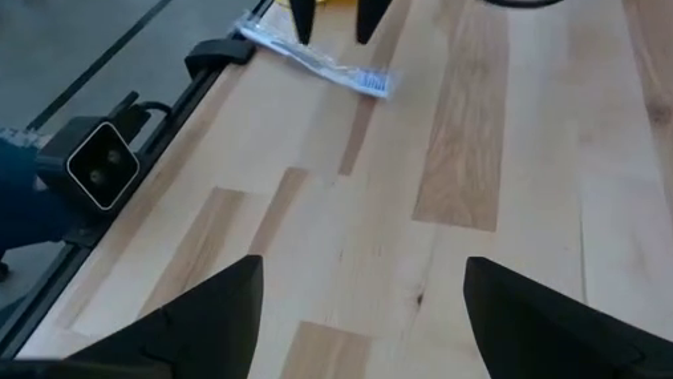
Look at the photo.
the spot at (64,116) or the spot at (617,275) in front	spot at (617,275)
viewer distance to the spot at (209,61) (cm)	38.6
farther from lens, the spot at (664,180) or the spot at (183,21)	spot at (183,21)
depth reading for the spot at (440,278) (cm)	22.5
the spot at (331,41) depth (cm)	38.9
